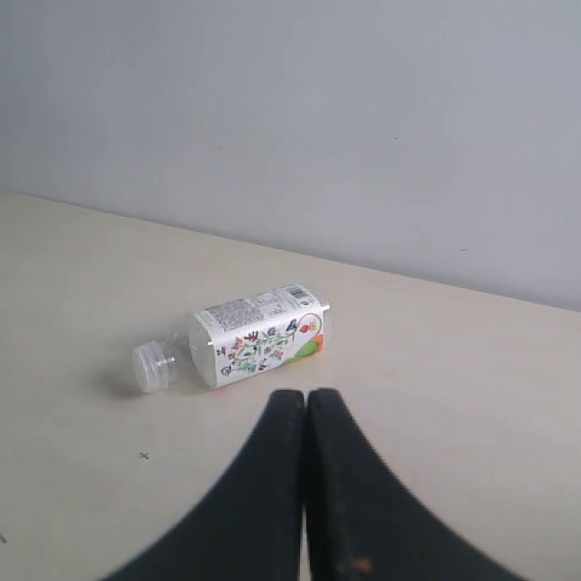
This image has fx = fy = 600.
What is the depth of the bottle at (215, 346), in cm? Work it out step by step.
True span ≈ 18.3 cm
Edge pixels: (134, 374), (328, 309)
Apparent span = sqrt((328 - 134)^2 + (374 - 309)^2) = 205 px
Distance from the camera = focal length * true span / apparent span = 600 * 18.3 / 205 = 53.6 cm
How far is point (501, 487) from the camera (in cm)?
44.0
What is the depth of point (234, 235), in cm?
84.1
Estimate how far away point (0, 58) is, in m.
0.875
